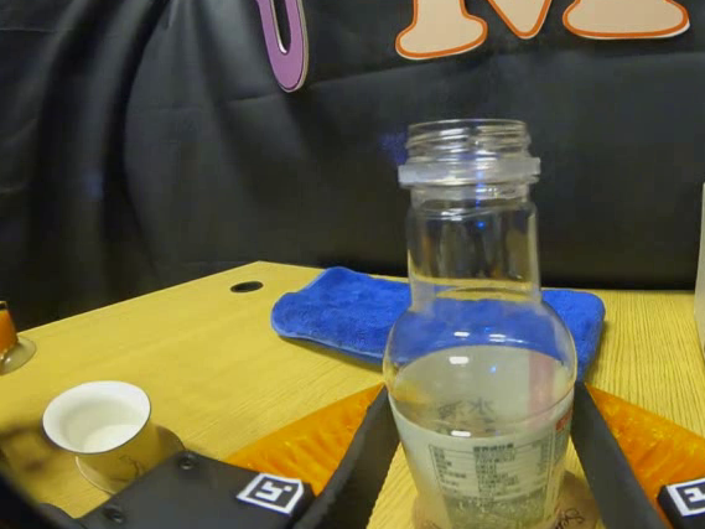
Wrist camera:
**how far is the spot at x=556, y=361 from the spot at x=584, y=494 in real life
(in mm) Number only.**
130

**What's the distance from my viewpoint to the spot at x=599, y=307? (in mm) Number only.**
320

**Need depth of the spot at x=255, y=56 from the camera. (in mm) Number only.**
686

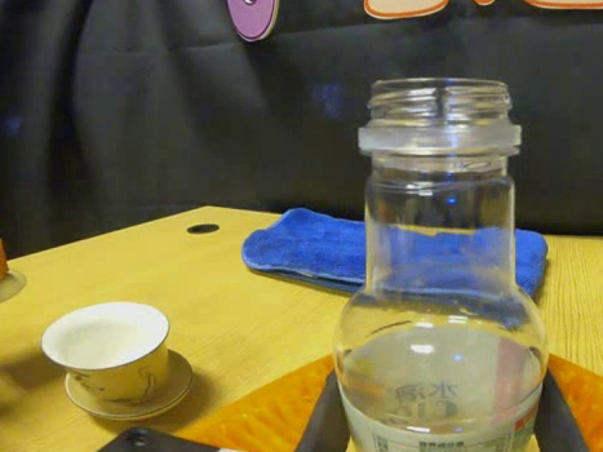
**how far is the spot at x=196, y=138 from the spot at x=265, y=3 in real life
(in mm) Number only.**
355

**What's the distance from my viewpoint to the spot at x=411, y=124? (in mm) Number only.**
86

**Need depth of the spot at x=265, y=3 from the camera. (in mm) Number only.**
603

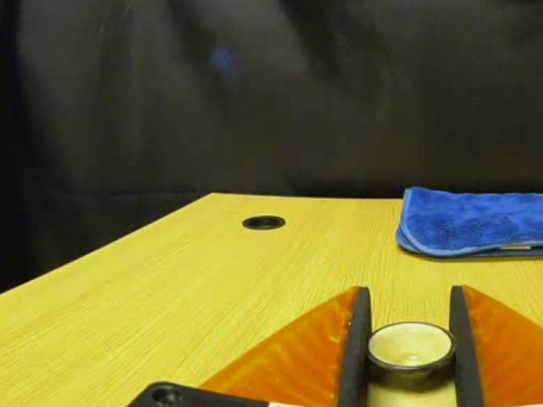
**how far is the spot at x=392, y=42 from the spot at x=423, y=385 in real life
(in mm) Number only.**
524

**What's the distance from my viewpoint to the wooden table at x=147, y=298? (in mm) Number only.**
336

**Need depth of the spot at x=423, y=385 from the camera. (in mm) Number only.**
115

